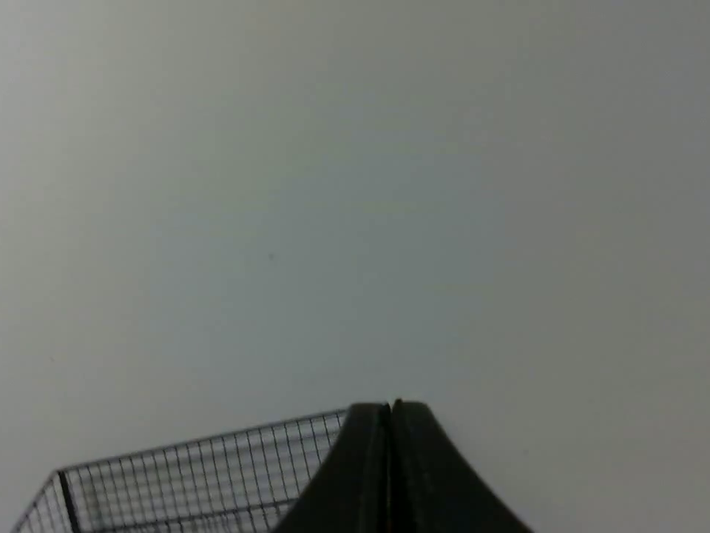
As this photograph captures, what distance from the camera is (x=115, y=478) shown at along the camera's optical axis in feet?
2.220

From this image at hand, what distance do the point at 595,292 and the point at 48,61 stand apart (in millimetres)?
524

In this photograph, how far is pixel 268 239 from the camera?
0.599 metres

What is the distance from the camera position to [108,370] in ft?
2.148

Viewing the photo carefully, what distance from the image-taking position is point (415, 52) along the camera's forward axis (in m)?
0.551

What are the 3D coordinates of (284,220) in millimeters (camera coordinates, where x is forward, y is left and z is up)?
(592, 62, 40)

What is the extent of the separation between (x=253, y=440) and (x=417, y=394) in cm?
16.6

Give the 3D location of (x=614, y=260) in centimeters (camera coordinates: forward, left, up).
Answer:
(53.7, -20.9, 0.4)

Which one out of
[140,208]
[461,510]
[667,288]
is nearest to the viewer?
[461,510]

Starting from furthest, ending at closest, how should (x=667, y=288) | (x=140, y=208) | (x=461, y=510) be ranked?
(x=140, y=208) → (x=667, y=288) → (x=461, y=510)

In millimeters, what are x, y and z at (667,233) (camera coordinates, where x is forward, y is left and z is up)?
(526, -245, 26)

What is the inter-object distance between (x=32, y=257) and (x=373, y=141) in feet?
1.157

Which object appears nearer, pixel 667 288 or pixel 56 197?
pixel 667 288

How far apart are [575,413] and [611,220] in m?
0.164

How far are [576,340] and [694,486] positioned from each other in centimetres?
15.2

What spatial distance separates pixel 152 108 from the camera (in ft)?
1.986

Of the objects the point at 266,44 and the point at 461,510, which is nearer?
the point at 461,510

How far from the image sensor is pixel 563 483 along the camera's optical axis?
1.876 ft

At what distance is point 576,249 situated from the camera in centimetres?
54.2

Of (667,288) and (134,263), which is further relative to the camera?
(134,263)

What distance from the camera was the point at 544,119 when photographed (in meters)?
0.536

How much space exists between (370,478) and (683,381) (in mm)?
523

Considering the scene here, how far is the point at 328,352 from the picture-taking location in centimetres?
60.2
